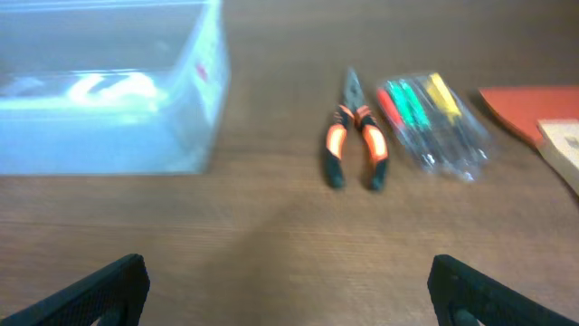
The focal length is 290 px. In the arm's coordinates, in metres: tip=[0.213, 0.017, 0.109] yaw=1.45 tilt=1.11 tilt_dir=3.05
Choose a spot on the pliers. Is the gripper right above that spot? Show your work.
Pliers: pixel (353, 111)
Where the gripper would land: below the image
Gap right in the image ≈ 0.061 m
Gap up in the image ≈ 0.200 m
Image right, in the arm's axes = (cos(yaw), sin(yaw)) = (cos(1.45), sin(1.45)) = (0.121, 0.993)
Image up, in the arm's axes = (-sin(yaw), cos(yaw)) = (-0.993, 0.121)
Move = gap right × image right + gap up × image up = 0.061 × (0.121, 0.993) + 0.200 × (-0.993, 0.121) = (-0.191, 0.085) m
Target = tip + move = (0.213, 0.017) + (-0.191, 0.085) = (0.022, 0.102) m
Length of the move = √((-0.191)² + 0.085²) = 0.209 m
Lined up (within 0.02 m)? 0.209 ≥ 0.02, so no
